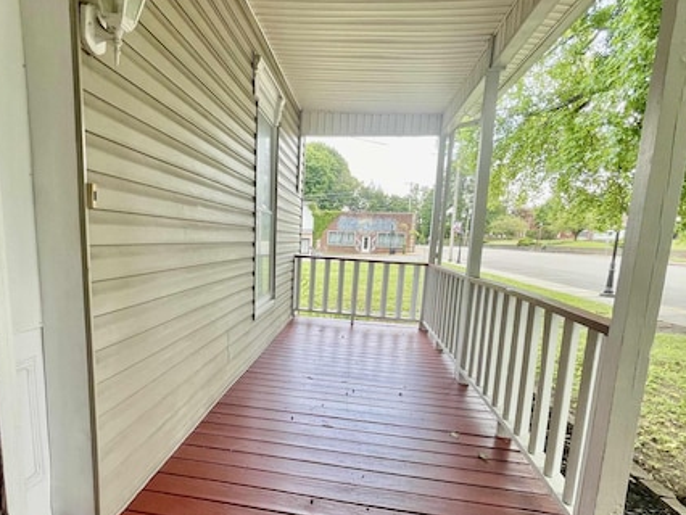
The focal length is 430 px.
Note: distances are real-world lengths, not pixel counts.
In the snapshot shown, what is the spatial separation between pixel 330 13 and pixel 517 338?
255 centimetres

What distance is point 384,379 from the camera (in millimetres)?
3545

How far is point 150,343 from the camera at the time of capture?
1.80 m

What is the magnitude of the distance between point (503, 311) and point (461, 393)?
3.05 ft

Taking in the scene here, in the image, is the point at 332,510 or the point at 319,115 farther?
the point at 319,115

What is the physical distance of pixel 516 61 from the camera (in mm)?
3905

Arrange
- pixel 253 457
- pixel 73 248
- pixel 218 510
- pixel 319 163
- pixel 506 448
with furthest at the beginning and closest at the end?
pixel 319 163, pixel 506 448, pixel 253 457, pixel 218 510, pixel 73 248

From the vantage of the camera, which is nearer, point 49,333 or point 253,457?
point 49,333

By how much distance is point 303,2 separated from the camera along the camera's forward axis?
313 centimetres

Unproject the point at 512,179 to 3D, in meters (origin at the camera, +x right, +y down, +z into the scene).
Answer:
(2.49, -1.11, 7.04)

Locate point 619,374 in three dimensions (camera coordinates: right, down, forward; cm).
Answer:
(89, 40, 150)

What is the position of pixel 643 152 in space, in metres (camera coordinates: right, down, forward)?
(0.93, -0.31, 1.54)

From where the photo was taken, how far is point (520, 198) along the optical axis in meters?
7.11

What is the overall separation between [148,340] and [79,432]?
0.51 m

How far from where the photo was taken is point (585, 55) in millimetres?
6336

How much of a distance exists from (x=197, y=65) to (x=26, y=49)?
1125mm

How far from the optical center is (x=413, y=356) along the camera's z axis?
4339 mm

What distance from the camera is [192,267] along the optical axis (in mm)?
2312

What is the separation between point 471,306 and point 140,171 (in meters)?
2.68

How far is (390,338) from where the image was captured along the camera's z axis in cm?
509

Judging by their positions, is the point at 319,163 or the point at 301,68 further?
the point at 319,163

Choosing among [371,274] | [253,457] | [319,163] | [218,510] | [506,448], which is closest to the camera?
[218,510]

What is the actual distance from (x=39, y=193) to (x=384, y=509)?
5.94ft
